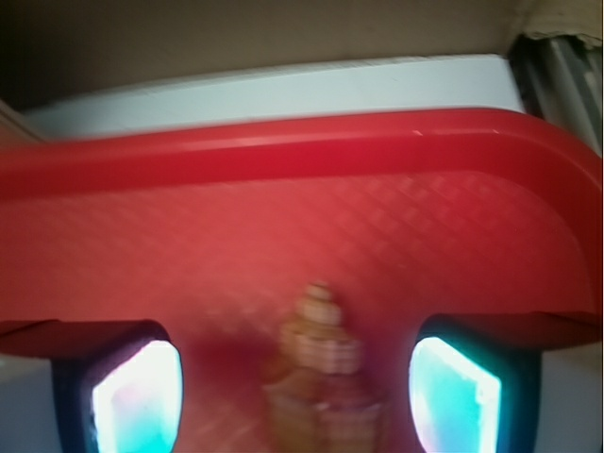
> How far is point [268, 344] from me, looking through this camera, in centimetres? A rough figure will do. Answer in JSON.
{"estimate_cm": 11}
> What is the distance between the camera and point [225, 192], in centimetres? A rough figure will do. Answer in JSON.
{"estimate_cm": 12}
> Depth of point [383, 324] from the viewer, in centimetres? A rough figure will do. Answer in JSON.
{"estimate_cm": 10}
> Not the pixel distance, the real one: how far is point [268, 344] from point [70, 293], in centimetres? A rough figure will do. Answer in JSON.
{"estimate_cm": 8}
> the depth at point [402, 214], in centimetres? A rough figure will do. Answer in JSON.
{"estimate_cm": 11}
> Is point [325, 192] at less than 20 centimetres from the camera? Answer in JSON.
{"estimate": true}
